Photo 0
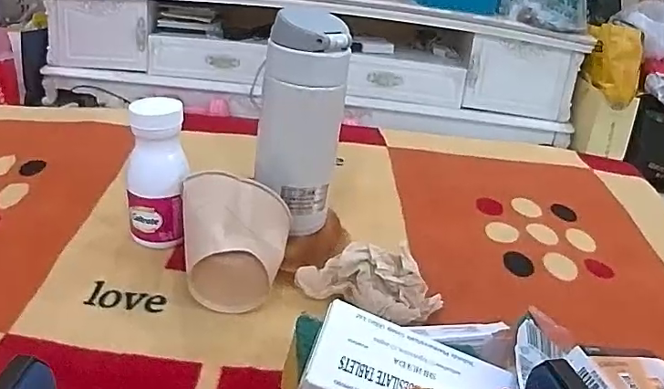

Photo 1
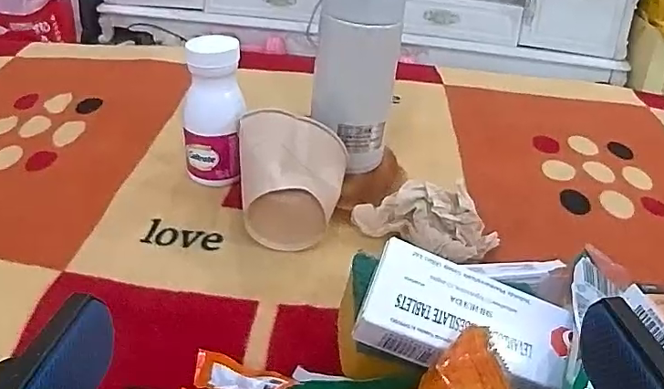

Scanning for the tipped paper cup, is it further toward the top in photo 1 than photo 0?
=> yes
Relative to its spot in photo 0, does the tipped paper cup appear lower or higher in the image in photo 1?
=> higher
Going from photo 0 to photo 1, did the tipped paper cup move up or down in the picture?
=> up
